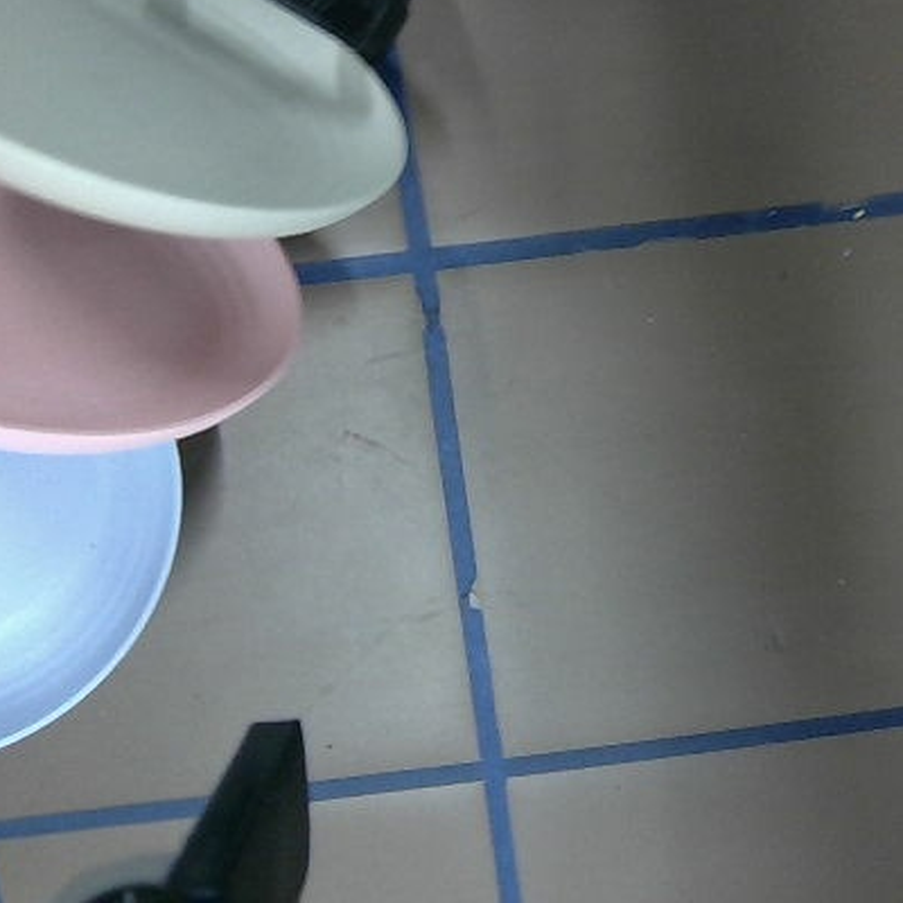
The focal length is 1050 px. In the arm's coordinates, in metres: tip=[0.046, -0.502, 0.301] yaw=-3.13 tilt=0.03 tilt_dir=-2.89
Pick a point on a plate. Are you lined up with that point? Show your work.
Plate: pixel (37, 32)
Going straight down, the gripper lands at: (547, 420)
Gap right in the picture ≈ -0.166 m
Gap up in the picture ≈ 0.150 m
Picture right, in the arm's axes = (cos(yaw), sin(yaw)) = (cos(-3.13), sin(-3.13)) = (-1.000, -0.012)
Picture up, in the arm's axes = (-sin(yaw), cos(yaw)) = (0.012, -1.000)
Move = gap right · picture right + gap up · picture up = -0.166 · (-1.000, -0.012) + 0.150 · (0.012, -1.000) = (0.168, -0.148) m
New position = tip + move = (0.046, -0.502) + (0.168, -0.148) = (0.214, -0.650) m
Distance to move = √(0.168² + (-0.148)²) = 0.224 m
Lined up (within 0.02 m)? 0.224 ≥ 0.02, so no
